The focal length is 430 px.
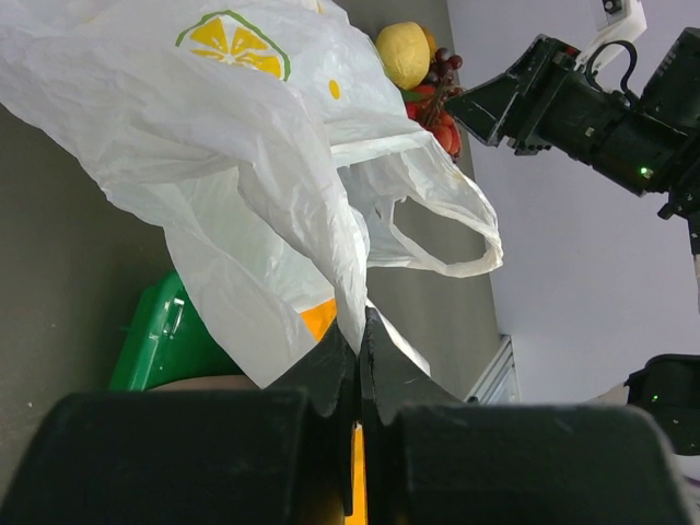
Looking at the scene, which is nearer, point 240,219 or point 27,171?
point 240,219

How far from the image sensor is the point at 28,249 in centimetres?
27.6

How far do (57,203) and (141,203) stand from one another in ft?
0.586

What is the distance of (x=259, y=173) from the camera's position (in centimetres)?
11.6

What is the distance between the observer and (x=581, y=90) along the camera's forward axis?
368 mm

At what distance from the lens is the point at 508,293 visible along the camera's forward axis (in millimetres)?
912

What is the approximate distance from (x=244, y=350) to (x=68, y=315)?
0.208 meters

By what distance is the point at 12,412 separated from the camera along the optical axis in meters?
0.269

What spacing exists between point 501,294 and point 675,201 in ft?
1.962

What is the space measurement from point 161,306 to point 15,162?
0.423 ft

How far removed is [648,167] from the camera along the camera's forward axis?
0.341m

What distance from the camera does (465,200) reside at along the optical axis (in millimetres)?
224

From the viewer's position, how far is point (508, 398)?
0.954m

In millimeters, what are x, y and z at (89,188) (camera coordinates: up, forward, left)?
(54, 304, 192)

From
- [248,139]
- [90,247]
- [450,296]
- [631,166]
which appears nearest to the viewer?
[248,139]

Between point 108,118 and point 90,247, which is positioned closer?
point 108,118

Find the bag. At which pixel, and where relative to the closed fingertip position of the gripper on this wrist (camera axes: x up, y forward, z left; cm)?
(252, 165), offset (4.6, -3.3, 2.9)

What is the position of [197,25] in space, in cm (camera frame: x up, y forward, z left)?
(11.1, 19.8, 7.4)
